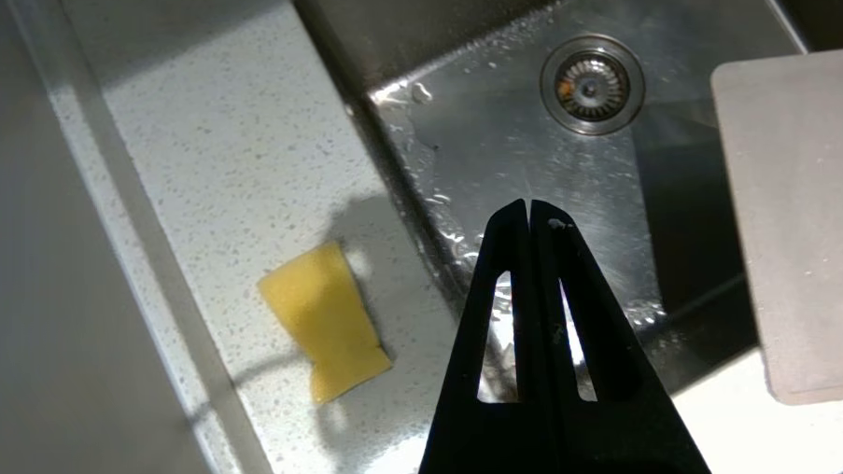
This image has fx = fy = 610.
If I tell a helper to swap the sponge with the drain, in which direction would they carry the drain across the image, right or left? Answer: Left
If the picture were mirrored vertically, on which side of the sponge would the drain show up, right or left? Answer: Right
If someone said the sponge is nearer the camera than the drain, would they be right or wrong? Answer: Right
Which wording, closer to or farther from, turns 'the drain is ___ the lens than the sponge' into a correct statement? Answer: Farther from
